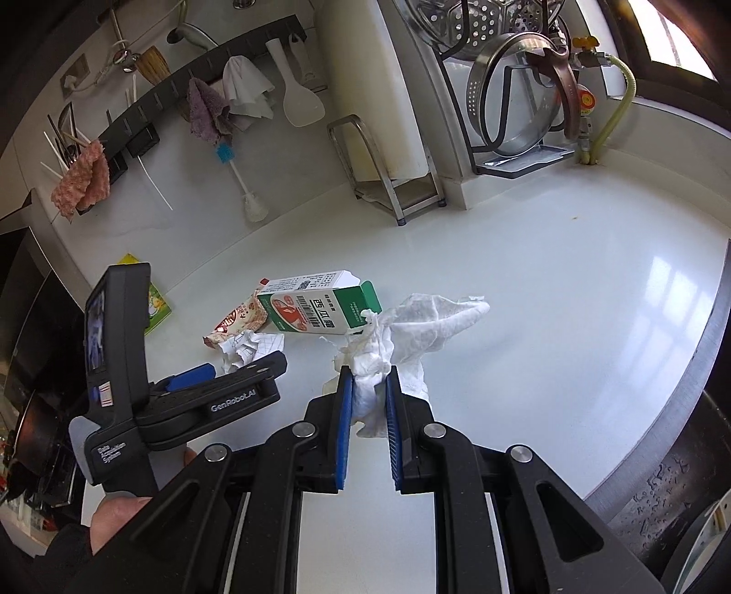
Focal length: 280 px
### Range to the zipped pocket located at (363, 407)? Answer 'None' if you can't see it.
None

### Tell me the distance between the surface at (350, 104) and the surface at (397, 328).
0.352 m.

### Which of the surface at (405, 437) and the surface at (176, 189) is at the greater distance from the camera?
The surface at (176, 189).

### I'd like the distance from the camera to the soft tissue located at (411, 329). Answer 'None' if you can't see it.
0.136 m.

